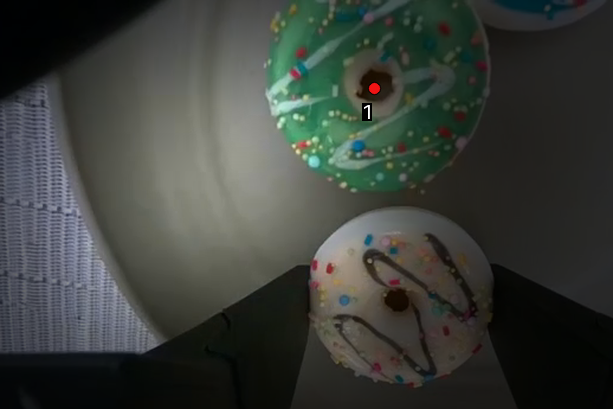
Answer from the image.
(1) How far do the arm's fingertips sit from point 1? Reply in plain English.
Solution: 5.3 centimetres away.
